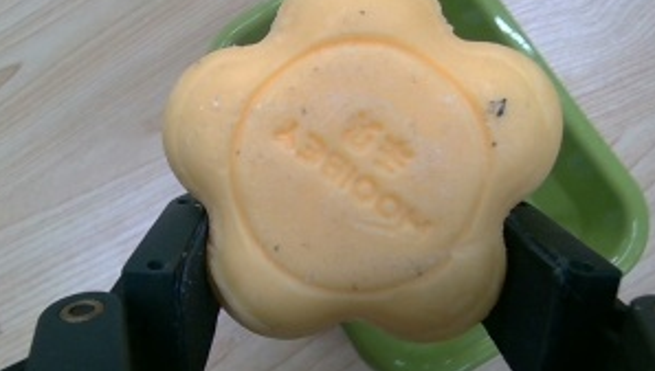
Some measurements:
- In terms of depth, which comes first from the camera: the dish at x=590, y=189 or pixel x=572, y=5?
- The dish at x=590, y=189
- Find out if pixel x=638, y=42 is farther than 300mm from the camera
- Nope
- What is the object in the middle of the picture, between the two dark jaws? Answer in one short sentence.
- It is a flower-shaped, light orange bar that looks like soap.
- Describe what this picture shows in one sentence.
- A black gripper holds a light orange, flower-shaped bar that looks like soap above a green dish on a pale wood-grain surface.
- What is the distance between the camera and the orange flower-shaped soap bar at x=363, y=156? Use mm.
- Roughly 72mm
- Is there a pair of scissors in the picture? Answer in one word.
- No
